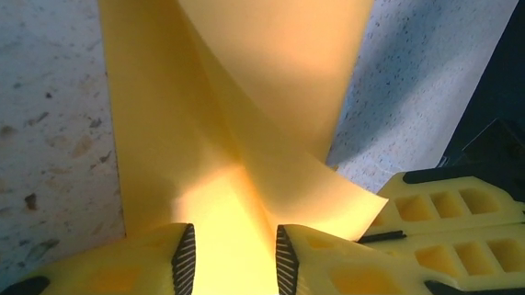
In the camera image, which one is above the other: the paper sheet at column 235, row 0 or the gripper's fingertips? The paper sheet at column 235, row 0.
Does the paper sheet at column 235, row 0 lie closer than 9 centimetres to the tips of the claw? Yes.
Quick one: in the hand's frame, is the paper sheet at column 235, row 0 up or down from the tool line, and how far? Up 5.9 centimetres.
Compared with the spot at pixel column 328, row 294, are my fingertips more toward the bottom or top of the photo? Top.
